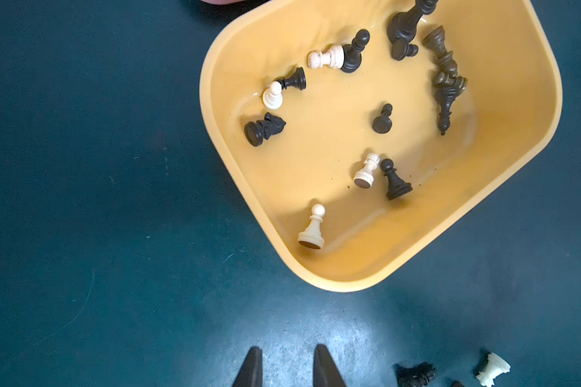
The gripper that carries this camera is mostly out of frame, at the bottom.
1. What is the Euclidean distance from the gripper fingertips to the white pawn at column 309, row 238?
10.4 centimeters.
